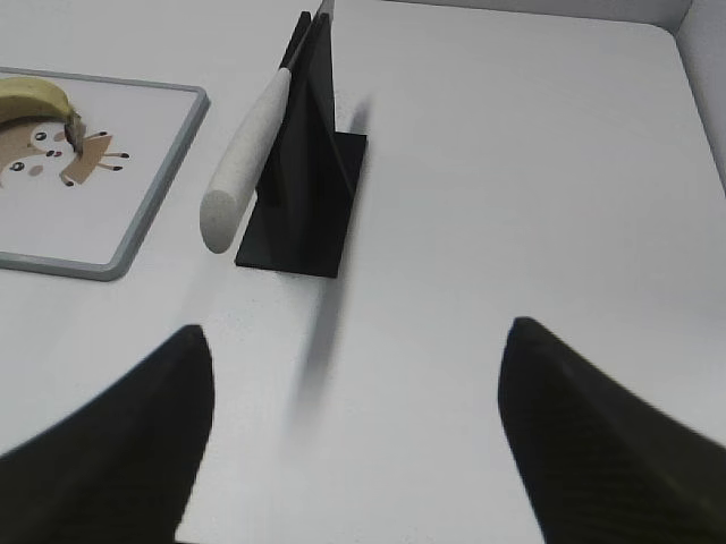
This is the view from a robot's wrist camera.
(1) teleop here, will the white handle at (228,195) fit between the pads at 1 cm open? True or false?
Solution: False
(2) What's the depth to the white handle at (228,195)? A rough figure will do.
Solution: 27 cm
